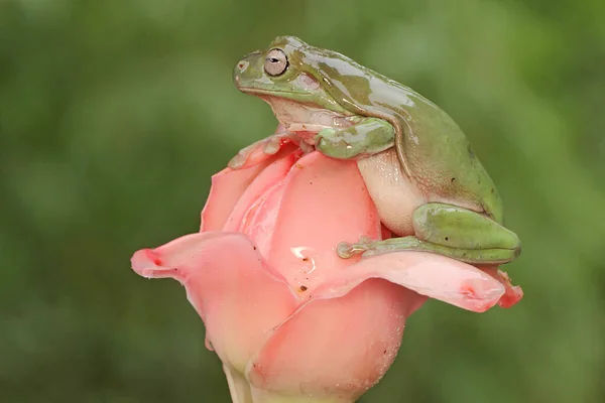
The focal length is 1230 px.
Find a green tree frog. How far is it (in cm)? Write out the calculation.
Pixel: (383, 151)
Opposite edges: (258, 50), (514, 258)
Size in the image = sqrt((514 - 258)^2 + (258 - 50)^2) = 330 px
Physical size ≈ 7.4 cm
Distance = focal length * physical size / size in the image = 1230 * 7.4 / 330 = 27.6 cm
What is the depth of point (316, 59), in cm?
28.0
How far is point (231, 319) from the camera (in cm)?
24.8
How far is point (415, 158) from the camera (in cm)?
27.3
